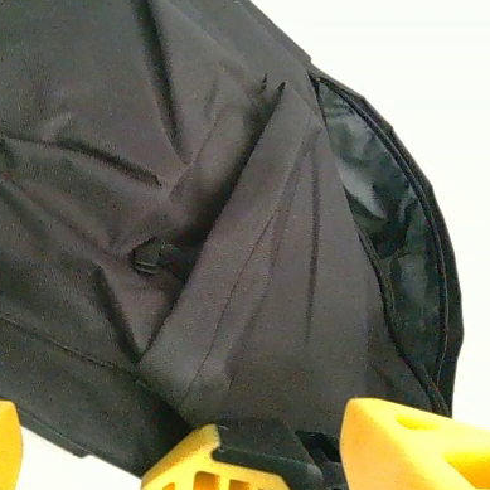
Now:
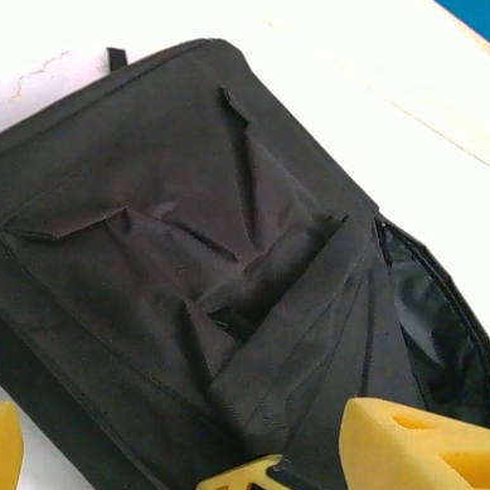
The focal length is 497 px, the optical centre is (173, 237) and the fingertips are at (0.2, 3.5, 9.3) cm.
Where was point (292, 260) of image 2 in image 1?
[226, 157]
